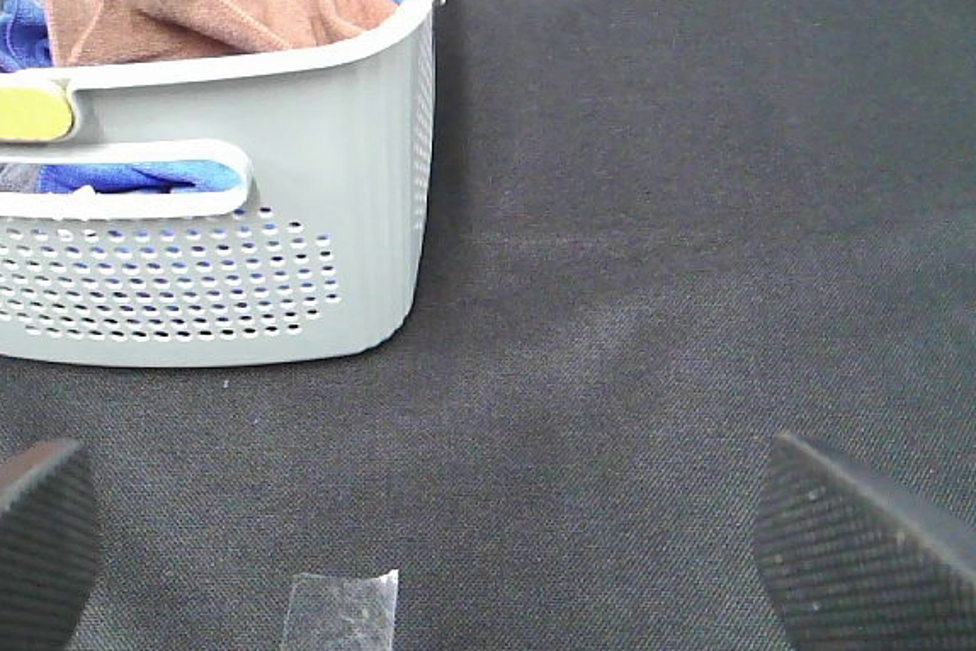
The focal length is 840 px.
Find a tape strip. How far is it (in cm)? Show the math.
Position in the image: (342, 643)
Endpoints: (283, 642), (393, 650)
Size in pixels = √((393 - 283)² + (650 - 642)²) = 110 px
True size ≈ 4.5 cm
Depth = focal length × true size / size in pixels = 840 × 4.5 / 110 = 34.4 cm
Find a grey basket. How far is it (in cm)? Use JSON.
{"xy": [179, 271], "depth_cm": 35.6}
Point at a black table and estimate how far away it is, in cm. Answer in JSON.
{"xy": [704, 162], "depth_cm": 52.2}
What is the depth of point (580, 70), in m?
0.584
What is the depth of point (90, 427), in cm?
40.7
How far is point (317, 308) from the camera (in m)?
0.390
